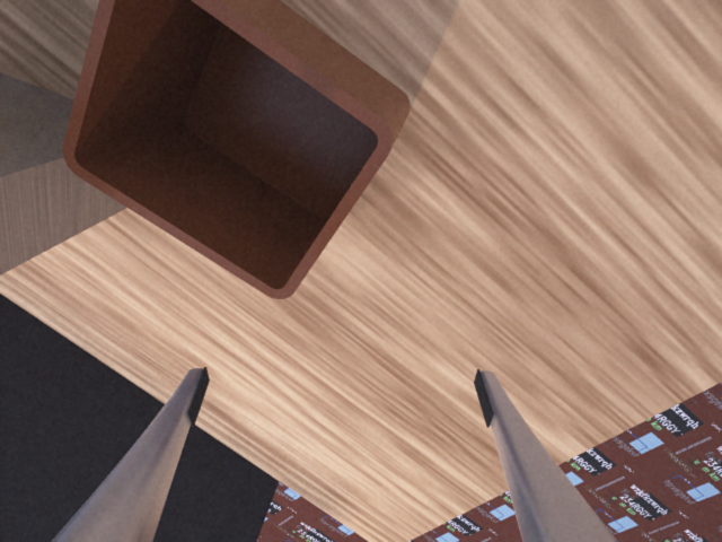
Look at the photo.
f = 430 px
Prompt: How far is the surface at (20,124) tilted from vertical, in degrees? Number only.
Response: 0

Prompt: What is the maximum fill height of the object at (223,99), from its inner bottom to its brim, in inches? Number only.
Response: 2.9

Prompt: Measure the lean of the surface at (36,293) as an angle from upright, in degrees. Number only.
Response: 90

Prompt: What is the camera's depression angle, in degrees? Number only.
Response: 60

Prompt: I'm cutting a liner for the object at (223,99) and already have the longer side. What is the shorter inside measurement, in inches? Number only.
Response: 2.7

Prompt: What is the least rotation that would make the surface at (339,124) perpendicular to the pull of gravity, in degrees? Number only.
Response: 0

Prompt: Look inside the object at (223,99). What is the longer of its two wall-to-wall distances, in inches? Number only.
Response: 3.4

